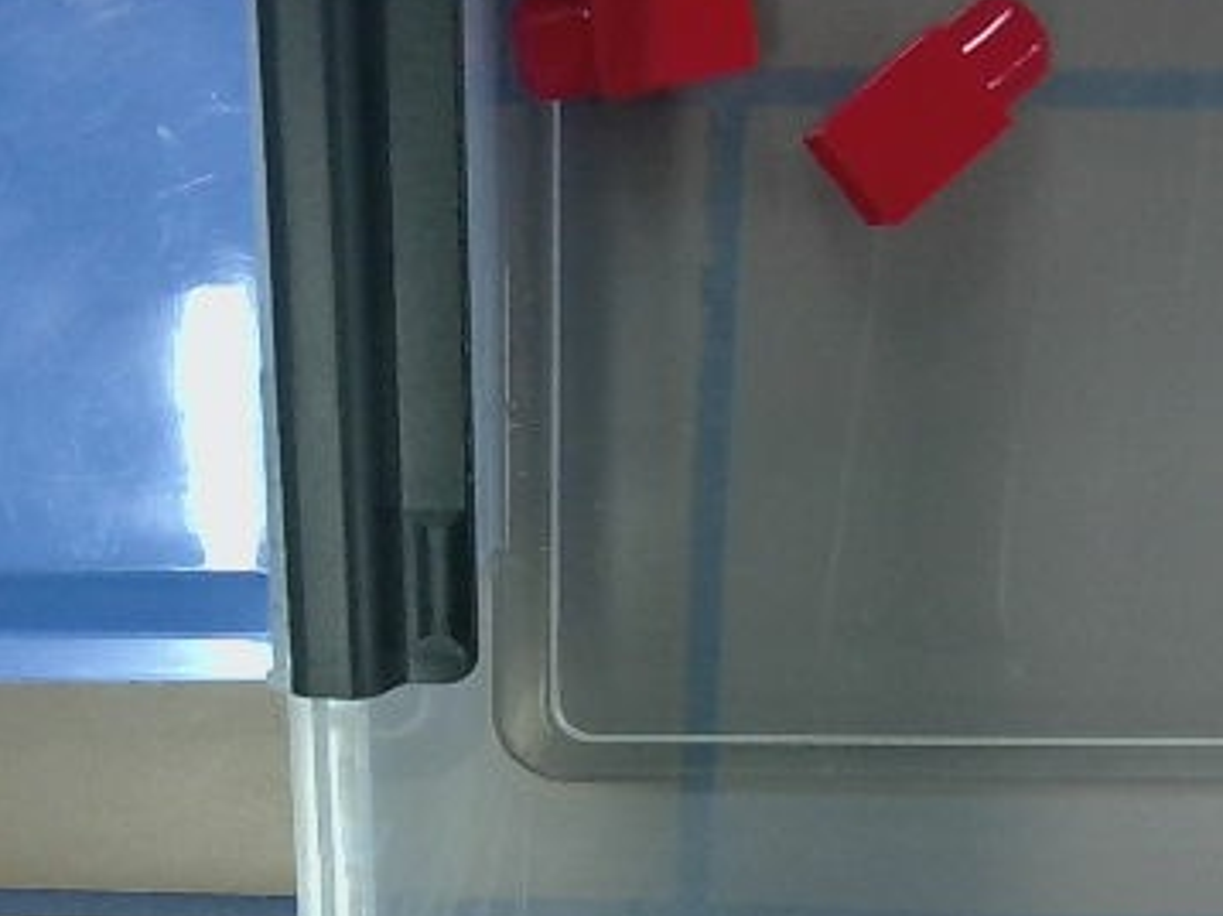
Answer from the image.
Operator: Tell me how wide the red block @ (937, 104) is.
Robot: Somewhere near 0.031 m.
